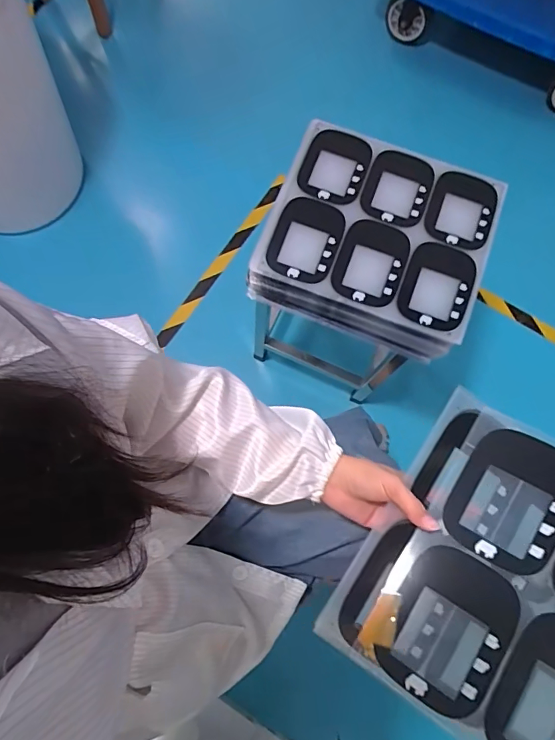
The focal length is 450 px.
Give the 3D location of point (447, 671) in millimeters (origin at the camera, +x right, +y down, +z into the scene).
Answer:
(161, 287, 419)

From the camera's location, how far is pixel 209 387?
44.5cm

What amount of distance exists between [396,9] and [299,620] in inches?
70.84

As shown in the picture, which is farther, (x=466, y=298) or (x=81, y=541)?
(x=466, y=298)

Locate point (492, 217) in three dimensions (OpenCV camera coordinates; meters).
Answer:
(0.322, -0.228, 0.700)

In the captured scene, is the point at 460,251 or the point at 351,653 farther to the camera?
the point at 460,251

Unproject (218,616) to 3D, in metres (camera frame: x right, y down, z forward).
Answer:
(-0.066, 0.274, 0.484)

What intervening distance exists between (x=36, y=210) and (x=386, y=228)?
1.06m

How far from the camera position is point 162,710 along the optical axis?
0.43 metres

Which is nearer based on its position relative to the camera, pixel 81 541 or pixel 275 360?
pixel 81 541

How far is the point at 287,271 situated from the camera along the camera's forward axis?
664 millimetres

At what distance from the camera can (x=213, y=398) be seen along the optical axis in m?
0.45

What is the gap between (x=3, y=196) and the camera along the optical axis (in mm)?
1208

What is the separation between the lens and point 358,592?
41.8 centimetres

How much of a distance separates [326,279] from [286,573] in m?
0.40

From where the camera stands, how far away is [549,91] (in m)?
1.45

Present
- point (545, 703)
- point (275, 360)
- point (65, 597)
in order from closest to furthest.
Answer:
point (65, 597)
point (545, 703)
point (275, 360)

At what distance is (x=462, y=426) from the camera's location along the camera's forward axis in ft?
1.53

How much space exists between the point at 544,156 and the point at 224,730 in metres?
1.97

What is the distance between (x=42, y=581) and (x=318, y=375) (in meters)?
0.97

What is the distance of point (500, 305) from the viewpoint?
1.24m

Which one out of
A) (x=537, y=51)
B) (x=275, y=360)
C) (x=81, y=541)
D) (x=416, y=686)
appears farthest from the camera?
(x=537, y=51)

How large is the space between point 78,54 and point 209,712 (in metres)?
1.97
